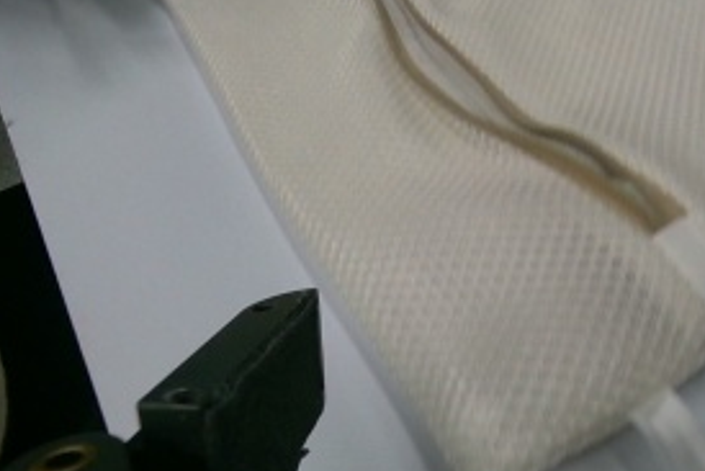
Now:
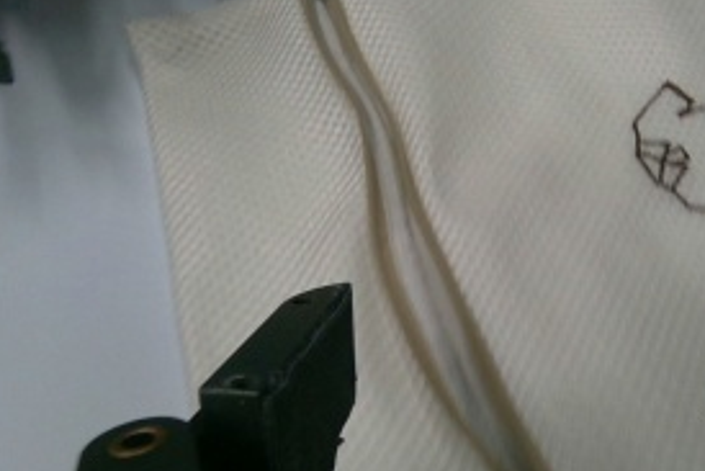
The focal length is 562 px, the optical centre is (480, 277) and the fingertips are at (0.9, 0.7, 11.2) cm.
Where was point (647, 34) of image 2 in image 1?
out of view
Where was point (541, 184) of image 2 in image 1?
out of view
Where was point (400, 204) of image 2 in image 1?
[406, 23]
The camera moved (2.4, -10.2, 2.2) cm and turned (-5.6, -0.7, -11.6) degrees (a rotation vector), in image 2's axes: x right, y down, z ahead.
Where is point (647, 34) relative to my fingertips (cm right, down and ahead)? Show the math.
In image 1: out of view, so can't triangulate
Depth by eye ≈ 23.0 cm
Right of the camera = (x - centre x) × depth / focal length = (647 - 480) × 23.0 / 562 = 6.8 cm
Down from the camera = (y - centre y) × depth / focal length = (34 - 277) × 23.0 / 562 = -9.9 cm
Offset = (right, down, depth) - fingertips = (6.8, -9.9, 23.0) - (0.9, 0.7, 11.2) = (5.9, -10.6, 11.8) cm
If I closed now, would that point be between the fingertips? no
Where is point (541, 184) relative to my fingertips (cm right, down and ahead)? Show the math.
In image 1: out of view, so can't triangulate
Depth by eye ≈ 19.8 cm
Right of the camera = (x - centre x) × depth / focal length = (541 - 480) × 19.8 / 562 = 2.1 cm
Down from the camera = (y - centre y) × depth / focal length = (184 - 277) × 19.8 / 562 = -3.3 cm
Offset = (right, down, depth) - fingertips = (2.1, -3.3, 19.8) - (0.9, 0.7, 11.2) = (1.2, -4.0, 8.6) cm
If I closed now, would that point be between the fingertips? no
